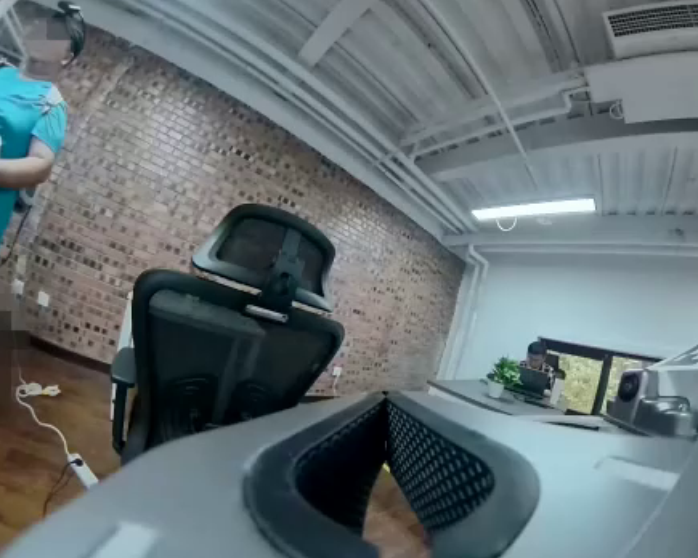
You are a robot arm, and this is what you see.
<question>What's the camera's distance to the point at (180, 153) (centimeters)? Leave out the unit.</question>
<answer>157</answer>
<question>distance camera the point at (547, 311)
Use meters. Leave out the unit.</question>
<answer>2.54</answer>
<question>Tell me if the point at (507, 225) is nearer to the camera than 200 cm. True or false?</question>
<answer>False</answer>
